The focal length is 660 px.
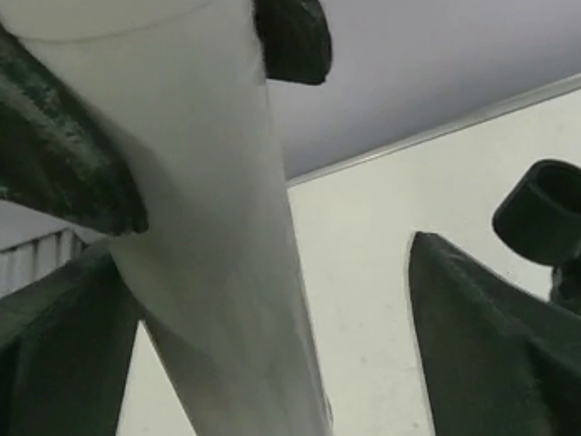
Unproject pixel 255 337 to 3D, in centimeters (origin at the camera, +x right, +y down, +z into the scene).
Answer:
(-0.6, 2.1, 12.1)

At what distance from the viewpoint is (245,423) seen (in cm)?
13.7

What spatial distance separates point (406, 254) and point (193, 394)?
52.8 centimetres

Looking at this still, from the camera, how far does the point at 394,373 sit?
577 millimetres

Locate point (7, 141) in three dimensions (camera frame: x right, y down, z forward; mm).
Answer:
(-38, -10, 88)

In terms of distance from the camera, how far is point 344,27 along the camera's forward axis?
2.173 feet

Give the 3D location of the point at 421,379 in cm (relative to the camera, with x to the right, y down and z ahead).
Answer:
(11.0, 13.5, 56.7)

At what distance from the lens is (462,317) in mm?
107

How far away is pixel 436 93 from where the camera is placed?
0.753m

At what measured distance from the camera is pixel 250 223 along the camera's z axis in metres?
0.104

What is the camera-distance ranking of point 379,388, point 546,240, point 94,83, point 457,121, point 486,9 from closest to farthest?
point 94,83
point 546,240
point 379,388
point 486,9
point 457,121

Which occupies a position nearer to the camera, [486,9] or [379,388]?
[379,388]

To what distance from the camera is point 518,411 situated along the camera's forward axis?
84 mm

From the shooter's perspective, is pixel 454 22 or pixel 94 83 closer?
pixel 94 83

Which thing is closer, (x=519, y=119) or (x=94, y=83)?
(x=94, y=83)

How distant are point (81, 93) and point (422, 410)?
0.518 metres

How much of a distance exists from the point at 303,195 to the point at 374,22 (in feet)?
0.654

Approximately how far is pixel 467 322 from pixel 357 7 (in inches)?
23.14

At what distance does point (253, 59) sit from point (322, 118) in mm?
661

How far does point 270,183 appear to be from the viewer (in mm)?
106

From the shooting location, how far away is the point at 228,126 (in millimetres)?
91

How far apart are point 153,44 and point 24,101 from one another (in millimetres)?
18

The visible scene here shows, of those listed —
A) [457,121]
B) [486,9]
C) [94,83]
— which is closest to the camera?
[94,83]
